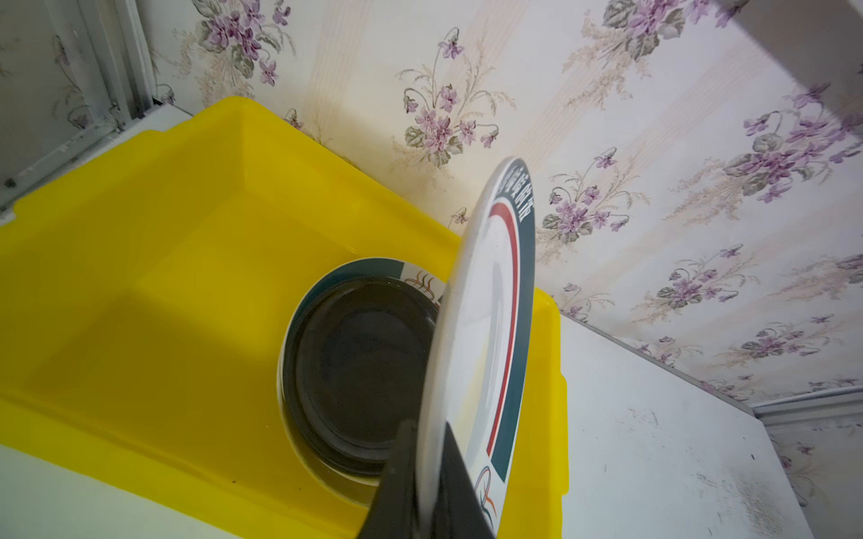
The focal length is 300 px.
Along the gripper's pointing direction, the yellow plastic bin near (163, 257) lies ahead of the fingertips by 175 millimeters.
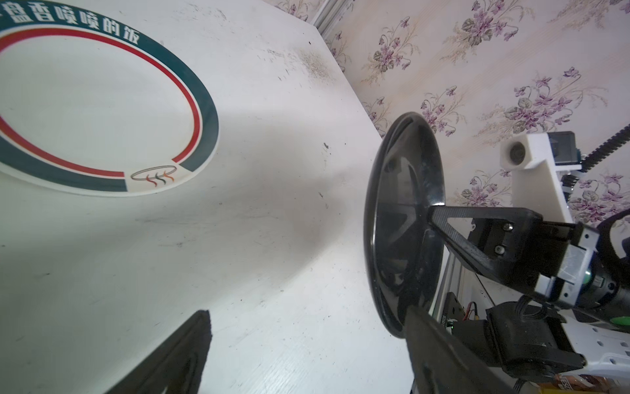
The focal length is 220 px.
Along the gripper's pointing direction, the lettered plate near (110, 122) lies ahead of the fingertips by 140 millimeters.
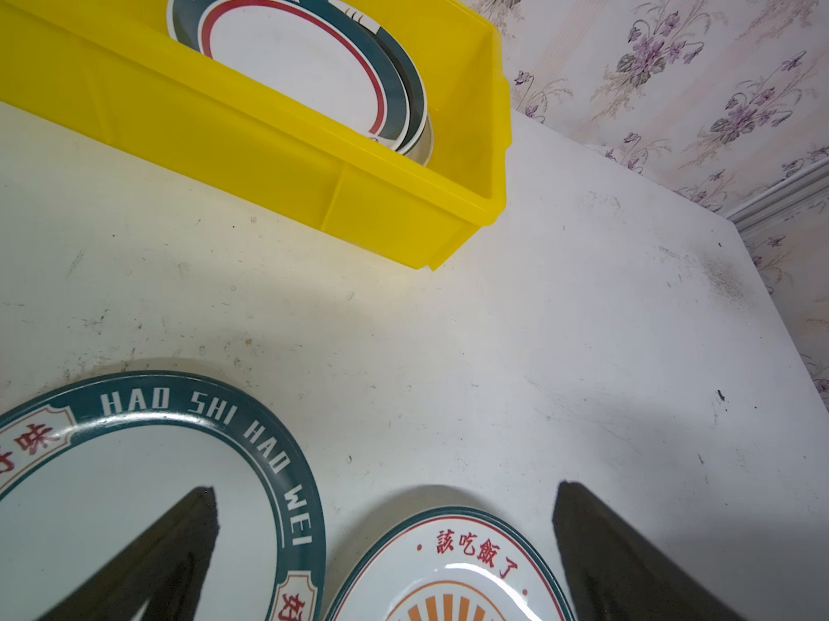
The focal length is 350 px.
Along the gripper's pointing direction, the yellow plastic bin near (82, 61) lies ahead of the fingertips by 164 millimeters.
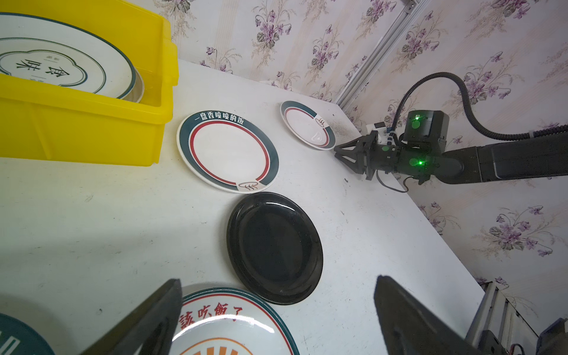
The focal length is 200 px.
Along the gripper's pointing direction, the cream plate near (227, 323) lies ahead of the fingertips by 59 millimeters.
